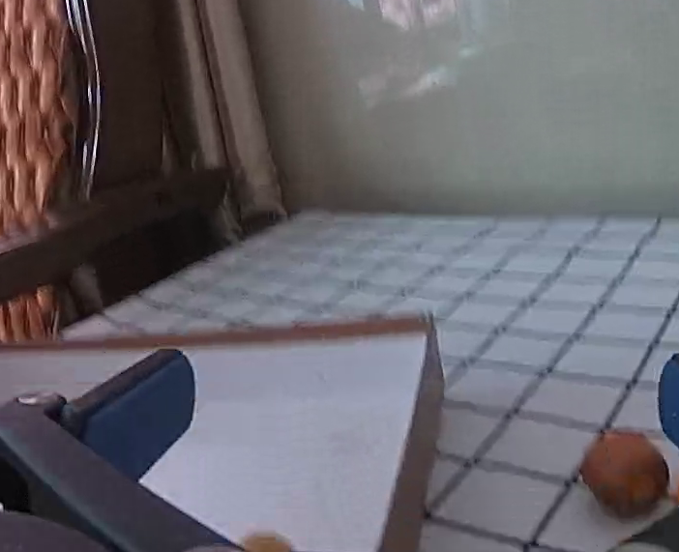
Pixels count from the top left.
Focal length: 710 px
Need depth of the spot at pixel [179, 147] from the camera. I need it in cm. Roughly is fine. 80 cm
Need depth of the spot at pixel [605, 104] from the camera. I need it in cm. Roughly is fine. 55 cm
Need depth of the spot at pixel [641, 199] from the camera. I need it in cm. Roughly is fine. 56 cm
